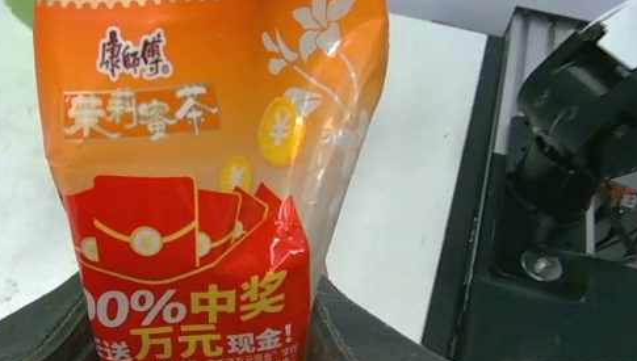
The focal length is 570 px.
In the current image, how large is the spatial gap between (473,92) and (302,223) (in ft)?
1.888

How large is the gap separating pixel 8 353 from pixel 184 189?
3.3 cm

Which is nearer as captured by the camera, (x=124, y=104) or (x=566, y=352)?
(x=124, y=104)

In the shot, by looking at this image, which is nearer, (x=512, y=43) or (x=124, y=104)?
(x=124, y=104)

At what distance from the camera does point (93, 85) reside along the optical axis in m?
0.075

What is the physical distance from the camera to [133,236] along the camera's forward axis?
0.079 metres

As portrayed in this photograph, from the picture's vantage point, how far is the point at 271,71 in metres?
0.085

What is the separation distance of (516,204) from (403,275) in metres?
0.124

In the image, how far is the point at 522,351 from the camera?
42.9cm

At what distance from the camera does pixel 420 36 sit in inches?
27.29

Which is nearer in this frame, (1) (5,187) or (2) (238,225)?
(2) (238,225)

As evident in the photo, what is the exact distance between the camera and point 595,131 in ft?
1.359

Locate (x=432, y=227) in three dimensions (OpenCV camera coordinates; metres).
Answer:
(0.094, 0.040, 0.499)

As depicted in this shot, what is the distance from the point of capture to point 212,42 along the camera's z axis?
0.078 meters

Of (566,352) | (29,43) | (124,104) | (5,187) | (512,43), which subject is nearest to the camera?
(124,104)

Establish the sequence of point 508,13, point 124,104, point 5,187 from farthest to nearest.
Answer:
point 508,13 > point 5,187 > point 124,104

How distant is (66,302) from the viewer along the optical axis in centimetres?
9.0

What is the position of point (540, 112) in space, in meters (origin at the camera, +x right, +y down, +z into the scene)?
(0.158, -0.049, 0.442)

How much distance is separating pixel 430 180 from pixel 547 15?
325 mm

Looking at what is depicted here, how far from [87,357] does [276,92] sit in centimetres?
4.7

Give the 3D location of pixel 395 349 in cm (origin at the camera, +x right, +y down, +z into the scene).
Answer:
(1.1, 2.4, 8.3)

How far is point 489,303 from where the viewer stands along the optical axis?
45.2 centimetres

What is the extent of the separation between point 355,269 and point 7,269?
275 mm
